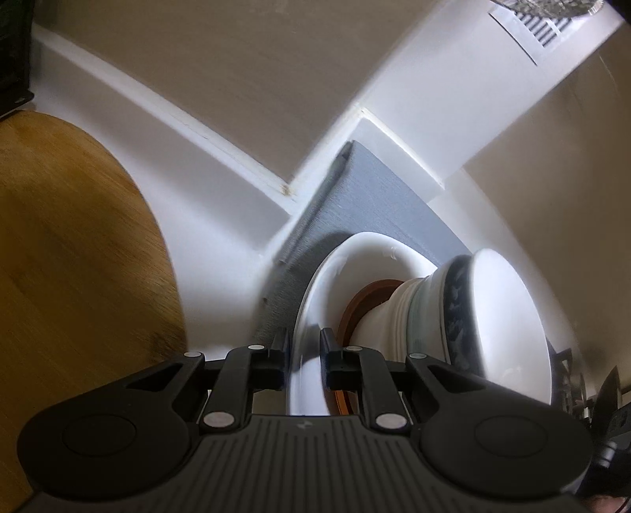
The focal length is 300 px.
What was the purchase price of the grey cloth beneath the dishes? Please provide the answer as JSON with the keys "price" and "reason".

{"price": null, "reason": "The purchase price cannot be determined from the photo."}

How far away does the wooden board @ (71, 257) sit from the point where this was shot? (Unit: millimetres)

125

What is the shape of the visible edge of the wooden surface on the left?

Curved and rounded

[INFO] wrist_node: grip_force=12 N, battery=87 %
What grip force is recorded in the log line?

12 N

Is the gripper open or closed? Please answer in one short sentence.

The gripper is open, as there is a visible gap between its fingers.

